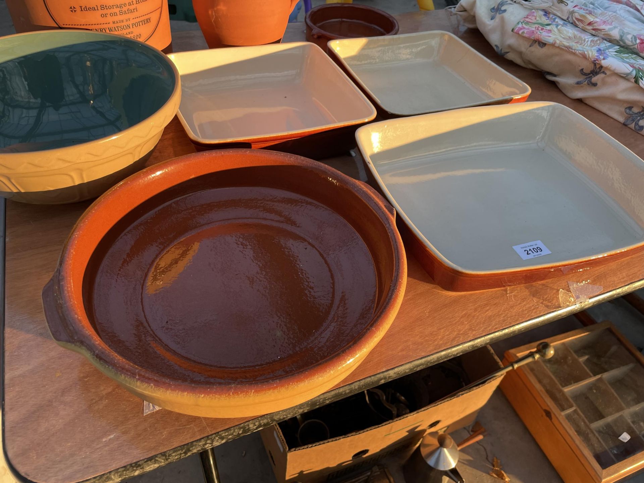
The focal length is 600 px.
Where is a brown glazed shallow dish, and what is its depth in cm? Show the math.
Location: (228, 281)
Opposite edges: (45, 304), (406, 263)
Size in the image = √((406 - 45)² + (304 - 263)²) = 363 px
Actual size ≈ 34.8 cm
Depth = focal length × actual size / size in the image = 600 × 34.8 / 363 = 57.5 cm
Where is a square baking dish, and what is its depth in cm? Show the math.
Location: (265, 94)
Opposite edges: (182, 94), (368, 100)
Size in the image = √((368 - 182)² + (100 - 94)²) = 186 px
Actual size ≈ 26.9 cm
Depth = focal length × actual size / size in the image = 600 × 26.9 / 186 = 86.8 cm
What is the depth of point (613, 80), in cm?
93.9
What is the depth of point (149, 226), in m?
0.612
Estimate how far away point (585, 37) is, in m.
0.990
